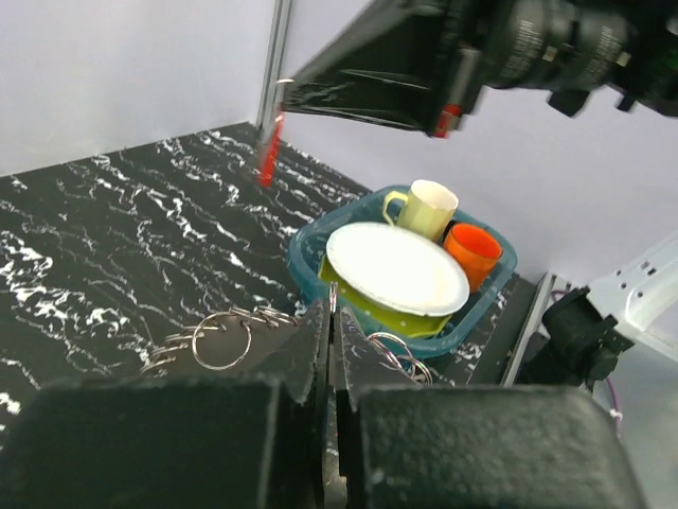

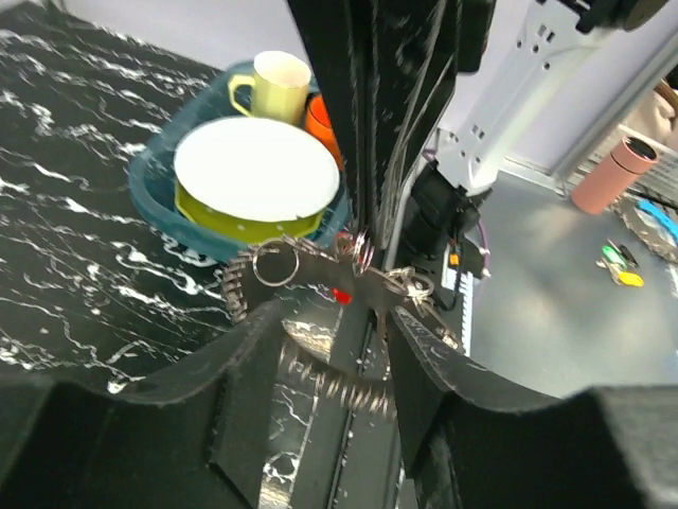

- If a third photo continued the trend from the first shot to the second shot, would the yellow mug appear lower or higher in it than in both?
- higher
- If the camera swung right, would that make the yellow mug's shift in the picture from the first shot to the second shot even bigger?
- yes
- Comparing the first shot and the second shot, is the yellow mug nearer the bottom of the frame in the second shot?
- no
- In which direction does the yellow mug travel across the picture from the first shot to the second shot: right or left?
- left
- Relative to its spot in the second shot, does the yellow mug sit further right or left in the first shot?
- right
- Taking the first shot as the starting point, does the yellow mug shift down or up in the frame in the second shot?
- up
